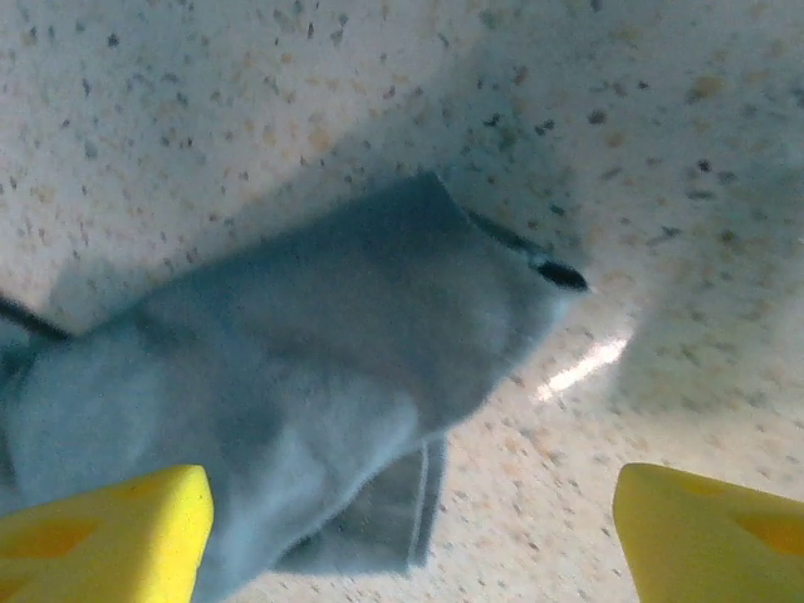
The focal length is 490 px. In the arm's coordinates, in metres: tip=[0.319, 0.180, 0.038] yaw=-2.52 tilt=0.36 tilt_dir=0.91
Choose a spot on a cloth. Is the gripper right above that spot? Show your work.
Cloth: at (308, 367)
Where the gripper would land: (444, 410)
Gap right in the picture ≈ -0.032 m
Gap up in the picture ≈ 0.007 m
Picture right, in the arm's axes = (cos(yaw), sin(yaw)) = (cos(-2.52), sin(-2.52)) = (-0.813, -0.582)
Picture up, in the arm's axes = (-sin(yaw), cos(yaw)) = (0.582, -0.813)
Move = gap right · picture right + gap up · picture up = -0.032 · (-0.813, -0.582) + 0.007 · (0.582, -0.813) = (0.030, 0.013) m
New position = tip + move = (0.319, 0.180) + (0.030, 0.013) = (0.349, 0.193) m
Length of the move = √(0.030² + 0.013²) = 0.033 m
Lined up (within 0.02 m)? 0.033 ≥ 0.02, so no
